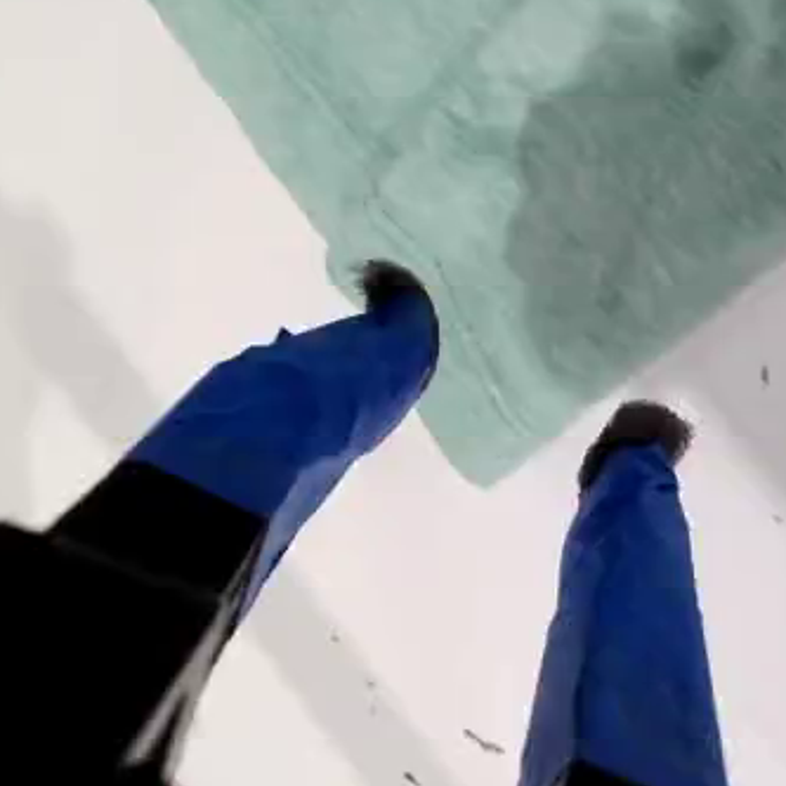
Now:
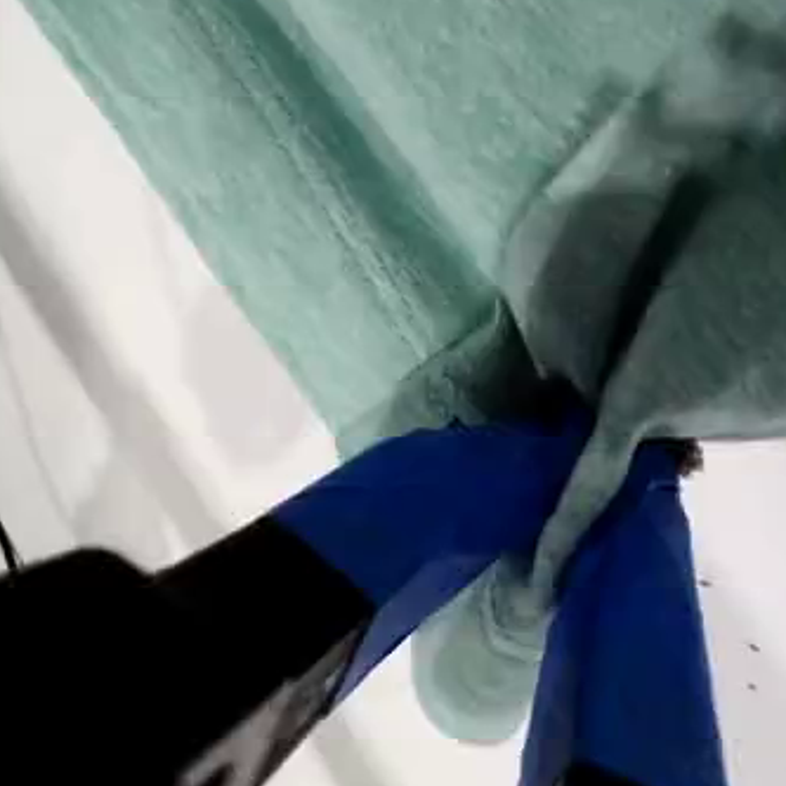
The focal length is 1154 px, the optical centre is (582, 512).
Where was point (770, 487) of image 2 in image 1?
[372, 561]
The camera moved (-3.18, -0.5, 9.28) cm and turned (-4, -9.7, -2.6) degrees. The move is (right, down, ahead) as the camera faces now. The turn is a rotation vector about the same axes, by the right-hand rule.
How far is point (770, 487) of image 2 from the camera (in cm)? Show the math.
Same point in image 1: (372, 561)
Lens distortion: small
Corrected for the turn = (372, 561) rotated by (4, 9.7, 2.6) degrees = (570, 475)
Disparity in x = 570 − 770 = -200 px
Pixels from centre = 570 − 582 = -12 px
Depth = (focal length × move right − pixels from centre × move ahead) / disparity = (1154 × (-3.18) − (-12) × 9.28) / (-200) = (-3669.72 − (-111.36)) / (-200) = -3558.36 / (-200) = 17.8 cm
